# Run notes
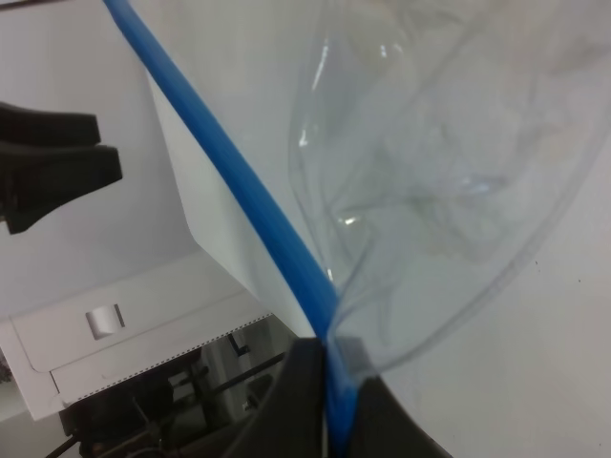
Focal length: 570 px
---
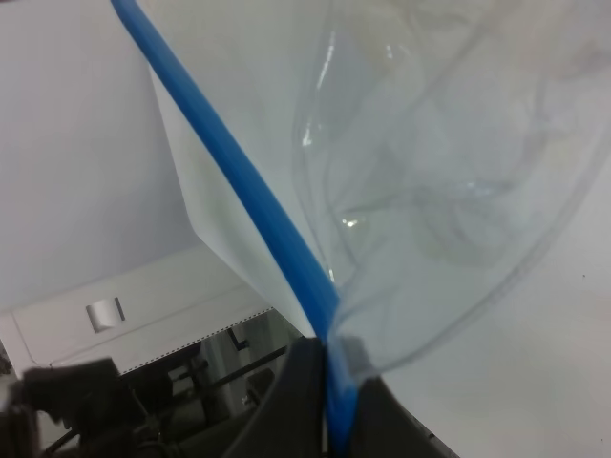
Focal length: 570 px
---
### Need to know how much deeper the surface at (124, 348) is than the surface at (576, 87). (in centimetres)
~105.3 cm

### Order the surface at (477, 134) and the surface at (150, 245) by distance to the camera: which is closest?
The surface at (477, 134)

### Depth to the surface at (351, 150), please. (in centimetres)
~34.5 cm

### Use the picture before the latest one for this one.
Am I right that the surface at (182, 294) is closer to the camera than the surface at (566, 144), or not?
No

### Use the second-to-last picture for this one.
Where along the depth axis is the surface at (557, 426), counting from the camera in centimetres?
~25.8 cm

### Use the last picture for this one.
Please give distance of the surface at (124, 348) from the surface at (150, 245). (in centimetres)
~38.8 cm

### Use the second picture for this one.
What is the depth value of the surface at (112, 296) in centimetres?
~116.7 cm

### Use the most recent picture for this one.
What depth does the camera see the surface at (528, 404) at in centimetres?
~27.2 cm

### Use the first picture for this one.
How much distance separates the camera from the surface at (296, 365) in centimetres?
~10.2 cm

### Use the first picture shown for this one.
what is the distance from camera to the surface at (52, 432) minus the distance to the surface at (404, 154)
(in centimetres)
~224.3 cm

